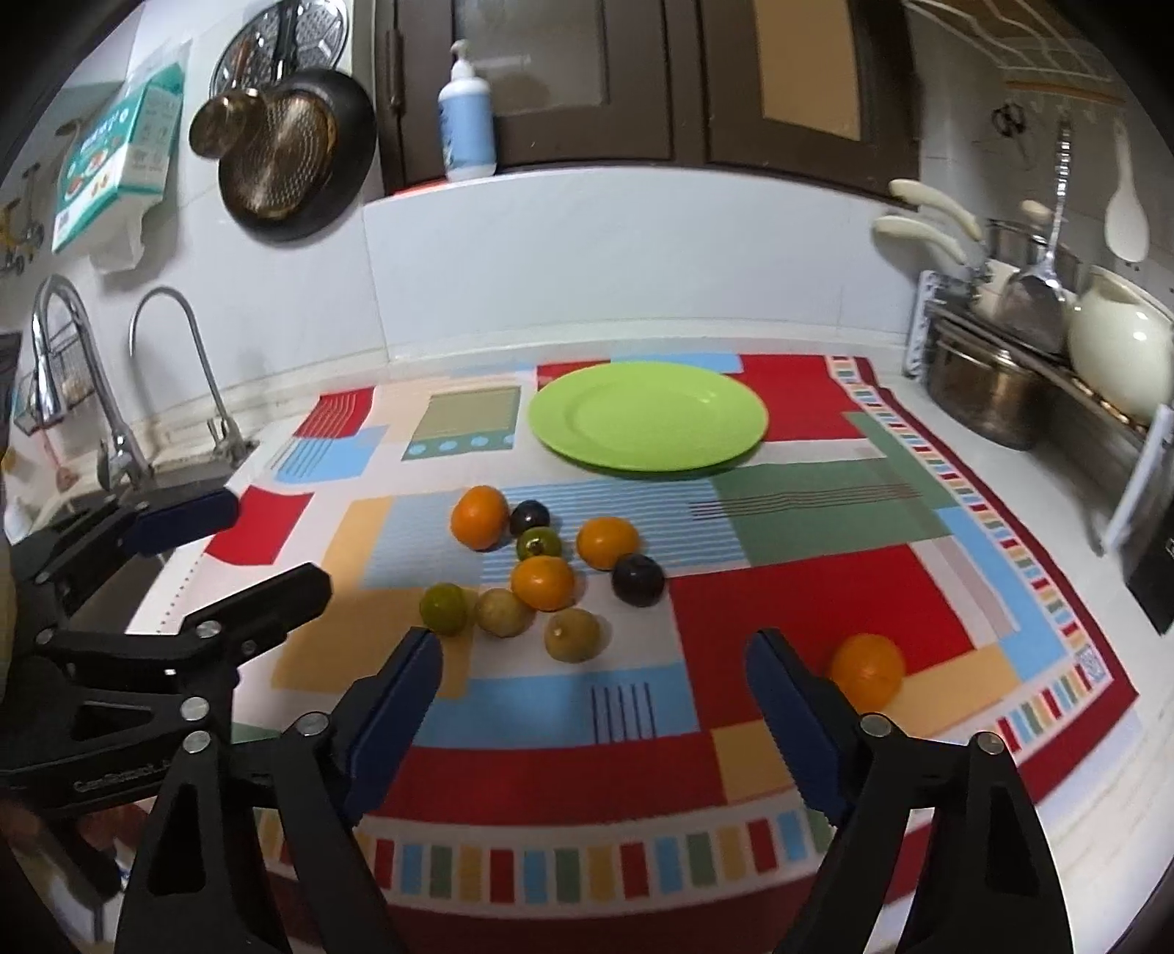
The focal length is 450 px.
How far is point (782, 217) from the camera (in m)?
0.422
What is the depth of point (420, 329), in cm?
48.7
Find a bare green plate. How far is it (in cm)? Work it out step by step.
Pixel: (646, 418)
Opposite edges: (527, 417), (768, 417)
Size in pixels = 768 − 527 = 241 px
Real size ≈ 21.7 cm
Depth = focal length × real size ÷ size in pixels = 450 × 21.7 ÷ 241 = 40.5 cm
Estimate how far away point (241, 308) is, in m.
0.423
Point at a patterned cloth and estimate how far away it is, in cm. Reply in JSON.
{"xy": [807, 587], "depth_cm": 25.1}
